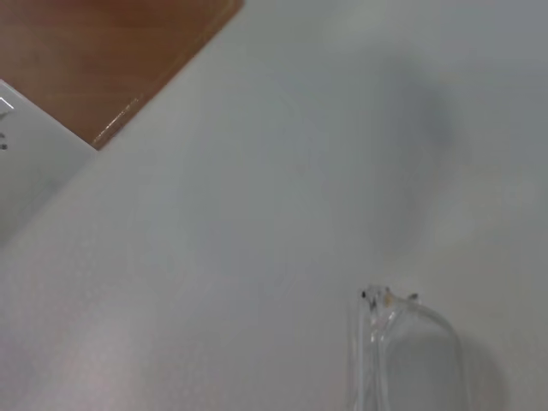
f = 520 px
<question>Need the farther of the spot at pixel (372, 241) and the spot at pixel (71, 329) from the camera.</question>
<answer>The spot at pixel (372, 241)</answer>
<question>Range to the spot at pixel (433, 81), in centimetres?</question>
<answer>22.1 cm</answer>
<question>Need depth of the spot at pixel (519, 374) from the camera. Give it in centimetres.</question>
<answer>21.1 cm</answer>
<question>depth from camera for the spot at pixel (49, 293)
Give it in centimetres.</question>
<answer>16.0 cm</answer>
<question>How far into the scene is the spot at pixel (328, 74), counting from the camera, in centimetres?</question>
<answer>20.5 cm</answer>
